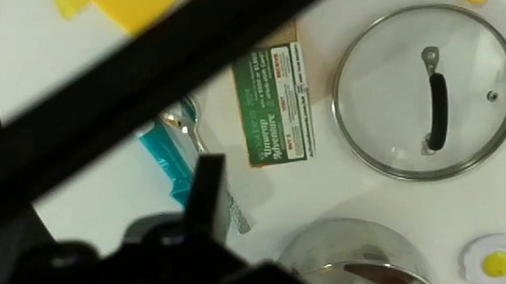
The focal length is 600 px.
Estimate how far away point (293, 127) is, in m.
0.439
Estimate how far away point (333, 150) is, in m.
0.574
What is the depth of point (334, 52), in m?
0.543
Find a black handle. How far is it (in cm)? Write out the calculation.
Pixel: (439, 89)
Edges: (436, 149), (439, 73)
Span in pixels = √((439 − 436)² + (149 − 73)²) = 76 px
Real span ≈ 6.5 cm
Distance = focal length × real span ÷ span in pixels = 600 × 6.5 ÷ 76 = 51.3 cm
